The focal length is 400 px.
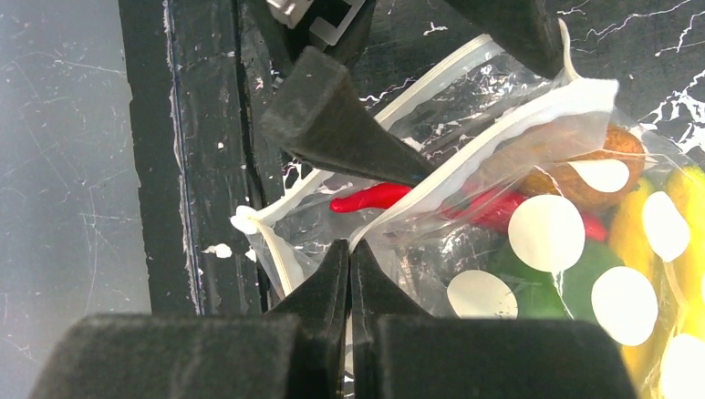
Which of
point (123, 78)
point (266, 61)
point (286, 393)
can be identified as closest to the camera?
point (286, 393)

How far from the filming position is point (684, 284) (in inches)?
5.99

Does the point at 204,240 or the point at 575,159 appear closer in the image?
the point at 575,159

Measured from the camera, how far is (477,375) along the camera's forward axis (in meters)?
0.031

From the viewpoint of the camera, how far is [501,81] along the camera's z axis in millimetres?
260

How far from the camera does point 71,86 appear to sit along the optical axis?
0.396 m

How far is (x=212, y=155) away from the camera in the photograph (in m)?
0.343

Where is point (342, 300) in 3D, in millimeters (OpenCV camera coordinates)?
(-2, 23, 91)

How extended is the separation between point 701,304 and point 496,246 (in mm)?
80

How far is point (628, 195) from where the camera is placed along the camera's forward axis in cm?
15.9

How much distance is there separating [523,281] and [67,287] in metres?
0.446

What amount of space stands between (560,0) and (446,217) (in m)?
0.182

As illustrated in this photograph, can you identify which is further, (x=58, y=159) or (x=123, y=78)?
(x=58, y=159)

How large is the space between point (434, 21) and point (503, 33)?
0.380 feet

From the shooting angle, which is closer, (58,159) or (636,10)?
(636,10)

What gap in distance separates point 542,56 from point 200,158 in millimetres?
281

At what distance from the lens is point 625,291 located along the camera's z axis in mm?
151

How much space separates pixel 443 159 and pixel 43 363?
47.1 cm

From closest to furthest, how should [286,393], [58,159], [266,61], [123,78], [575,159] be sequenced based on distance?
[286,393], [575,159], [266,61], [123,78], [58,159]

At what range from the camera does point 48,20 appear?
1.327 feet

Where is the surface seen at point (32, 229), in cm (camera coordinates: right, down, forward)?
(-34.6, 3.2, 42.4)

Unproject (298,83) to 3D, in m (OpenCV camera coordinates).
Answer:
(-0.012, -0.026, 0.088)

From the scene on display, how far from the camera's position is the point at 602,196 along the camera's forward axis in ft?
0.515
